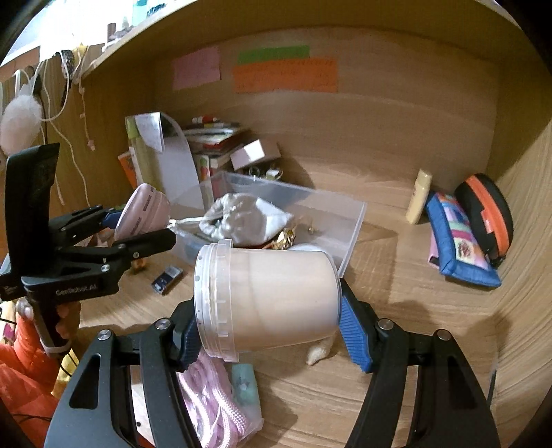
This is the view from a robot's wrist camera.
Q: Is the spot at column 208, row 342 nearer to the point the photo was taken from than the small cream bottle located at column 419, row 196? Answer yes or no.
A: yes
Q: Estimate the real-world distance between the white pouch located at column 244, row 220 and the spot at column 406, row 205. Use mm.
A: 323 millimeters
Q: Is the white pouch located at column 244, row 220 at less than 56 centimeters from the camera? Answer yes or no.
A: yes
